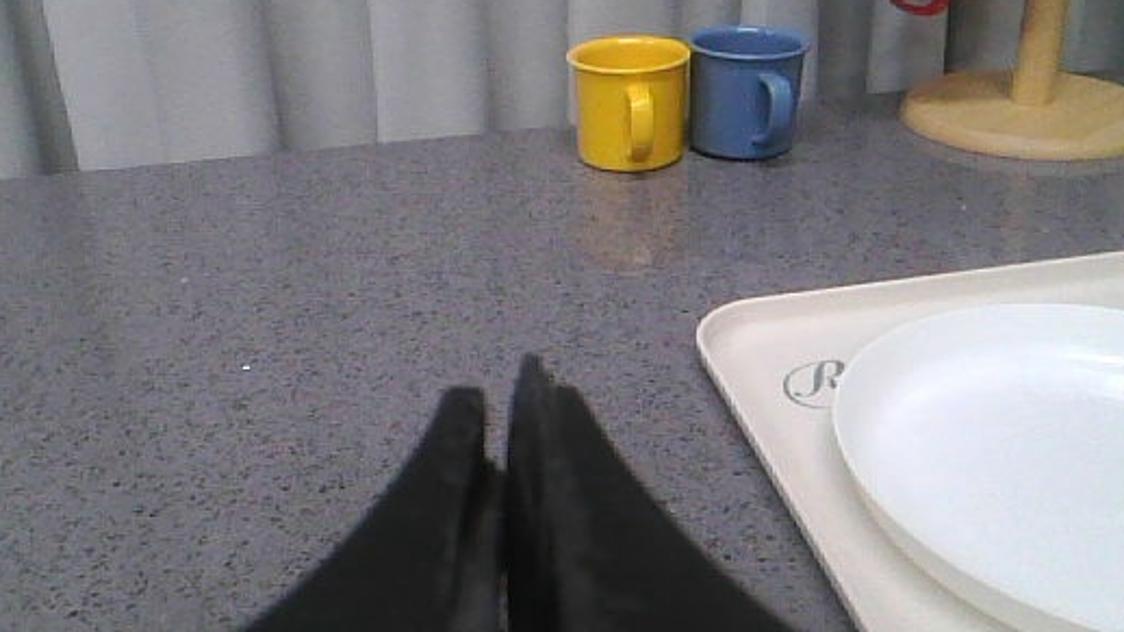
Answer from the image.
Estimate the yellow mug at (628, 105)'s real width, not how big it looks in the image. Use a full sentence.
To grasp the yellow mug at (628, 105), the gripper must open about 6.6 cm.
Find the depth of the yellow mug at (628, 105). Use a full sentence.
Seen from the camera, the yellow mug at (628, 105) lies at a depth of 63.4 cm.
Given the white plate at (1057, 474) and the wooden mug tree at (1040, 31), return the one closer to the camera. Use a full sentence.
For the white plate at (1057, 474) versus the wooden mug tree at (1040, 31), closer to the camera is the white plate.
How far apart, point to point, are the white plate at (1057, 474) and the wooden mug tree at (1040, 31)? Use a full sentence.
The straight-line distance between the white plate at (1057, 474) and the wooden mug tree at (1040, 31) is 38.9 cm.
